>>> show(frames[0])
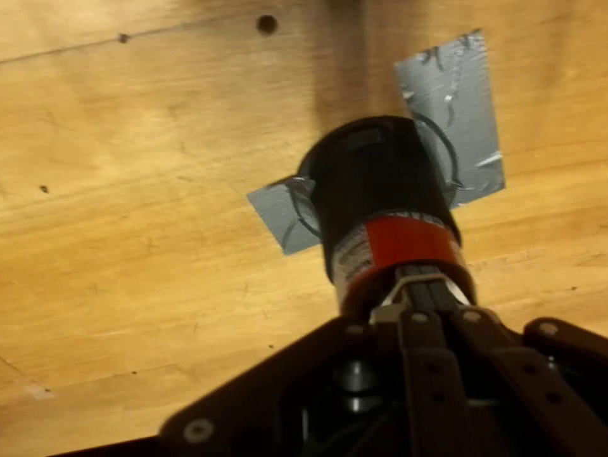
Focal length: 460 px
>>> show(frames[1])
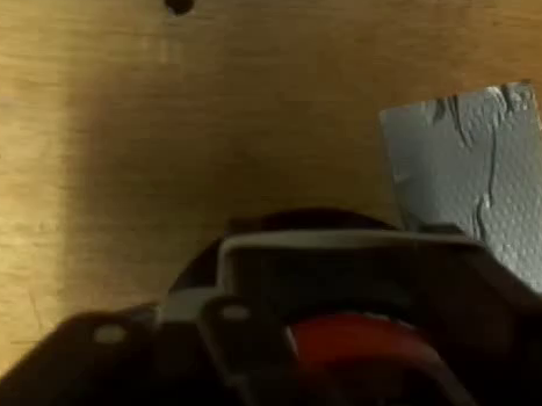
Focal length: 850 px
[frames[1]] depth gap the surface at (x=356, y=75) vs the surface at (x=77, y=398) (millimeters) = 161
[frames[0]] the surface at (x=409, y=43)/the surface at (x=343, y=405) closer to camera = surface at (x=343, y=405)
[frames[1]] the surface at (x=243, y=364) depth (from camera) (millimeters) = 112
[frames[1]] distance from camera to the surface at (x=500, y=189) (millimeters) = 274
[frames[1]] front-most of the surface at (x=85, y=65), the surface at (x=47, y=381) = surface at (x=47, y=381)
